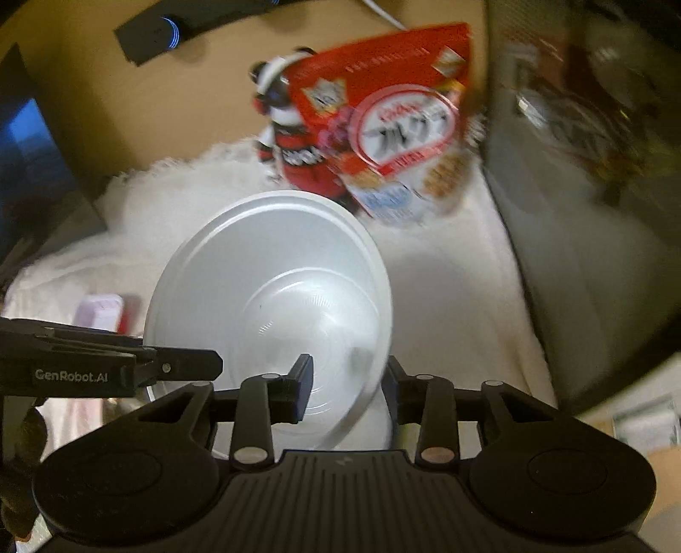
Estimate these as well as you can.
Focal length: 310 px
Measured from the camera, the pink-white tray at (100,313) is 43.5 centimeters away.
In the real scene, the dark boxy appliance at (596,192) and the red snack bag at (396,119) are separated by 22.6 centimeters, point to point.
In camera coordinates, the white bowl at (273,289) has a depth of 16.9 centimeters.
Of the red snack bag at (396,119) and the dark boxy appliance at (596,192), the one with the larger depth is the red snack bag.
